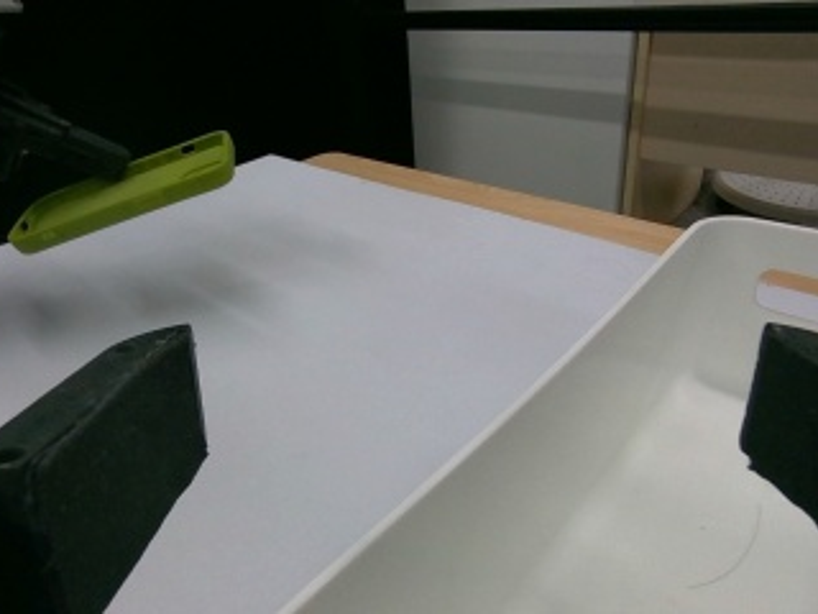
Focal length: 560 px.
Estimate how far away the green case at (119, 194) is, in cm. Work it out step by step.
Real span ≈ 15.5 cm
Opposite edges: (7, 235), (233, 153)
Apparent span = √((233 − 7)² + (235 − 153)²) = 240 px
Distance = focal length × real span / apparent span = 560 × 15.5 / 240 = 36.2 cm
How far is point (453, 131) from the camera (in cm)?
178.4
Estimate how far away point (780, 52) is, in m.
1.157
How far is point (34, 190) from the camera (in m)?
0.940
